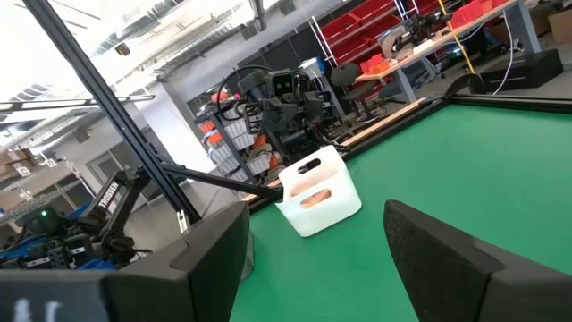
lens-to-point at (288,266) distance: 46.5 cm
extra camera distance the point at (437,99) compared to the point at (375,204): 23.5 cm
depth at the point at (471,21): 224.0 cm
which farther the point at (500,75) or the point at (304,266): The point at (500,75)
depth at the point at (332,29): 416.9 cm
